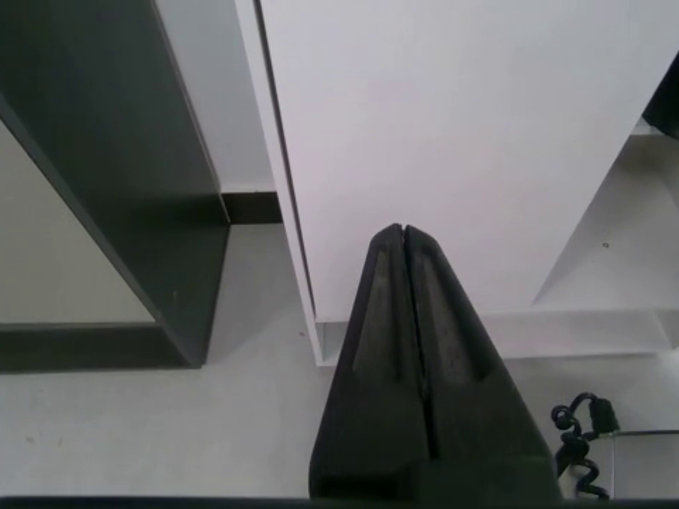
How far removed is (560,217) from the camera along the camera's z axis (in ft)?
1.202

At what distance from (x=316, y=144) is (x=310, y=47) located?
0.068 m

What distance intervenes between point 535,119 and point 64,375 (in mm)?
625

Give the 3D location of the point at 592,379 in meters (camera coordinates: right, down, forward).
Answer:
(0.328, 0.163, 0.574)

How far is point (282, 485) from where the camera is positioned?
0.525 m

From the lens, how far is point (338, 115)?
29.0 centimetres

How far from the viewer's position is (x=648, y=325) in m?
0.577

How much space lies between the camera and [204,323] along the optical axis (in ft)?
2.009

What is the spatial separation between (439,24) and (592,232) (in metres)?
0.397

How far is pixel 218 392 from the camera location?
0.588 meters

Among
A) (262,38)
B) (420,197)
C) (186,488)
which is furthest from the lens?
(186,488)

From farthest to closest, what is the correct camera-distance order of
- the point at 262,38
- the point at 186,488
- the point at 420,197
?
1. the point at 186,488
2. the point at 420,197
3. the point at 262,38

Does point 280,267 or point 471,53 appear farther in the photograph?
point 280,267

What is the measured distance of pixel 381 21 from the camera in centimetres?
24.3

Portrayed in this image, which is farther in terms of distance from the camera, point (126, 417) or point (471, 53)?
point (126, 417)

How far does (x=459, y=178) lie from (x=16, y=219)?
34.1 cm

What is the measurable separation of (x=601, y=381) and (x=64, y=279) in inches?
24.58

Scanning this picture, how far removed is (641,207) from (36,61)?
62.4 centimetres

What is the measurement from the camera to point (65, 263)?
41.6cm

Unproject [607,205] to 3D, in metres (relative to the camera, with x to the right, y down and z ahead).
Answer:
(0.336, -0.061, 0.555)

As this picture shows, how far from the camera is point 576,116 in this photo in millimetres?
289

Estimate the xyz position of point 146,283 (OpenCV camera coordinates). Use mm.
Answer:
(-187, 28, 459)

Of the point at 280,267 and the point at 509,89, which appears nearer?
the point at 509,89
